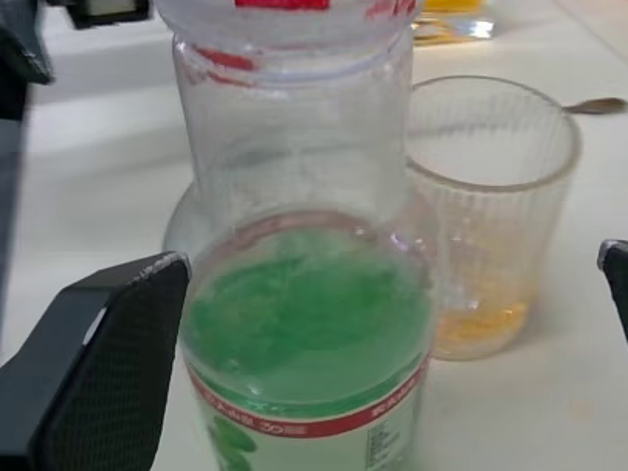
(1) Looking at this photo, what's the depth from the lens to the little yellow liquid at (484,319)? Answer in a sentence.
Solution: The little yellow liquid at (484,319) is at a depth of 22.2 cm.
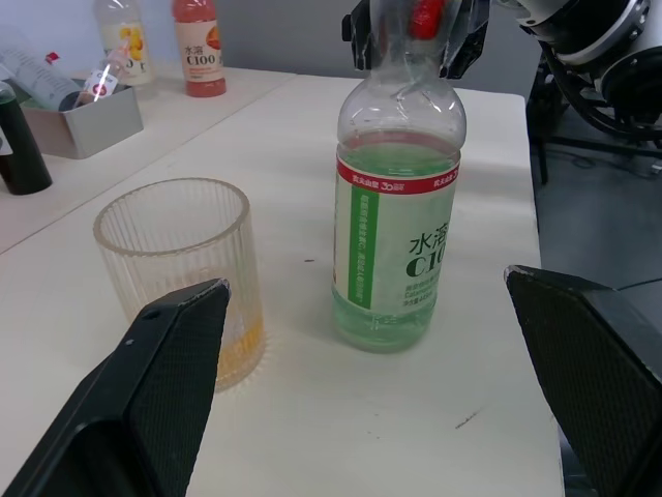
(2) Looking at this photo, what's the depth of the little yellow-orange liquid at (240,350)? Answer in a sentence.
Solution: The little yellow-orange liquid at (240,350) is at a depth of 21.5 cm.
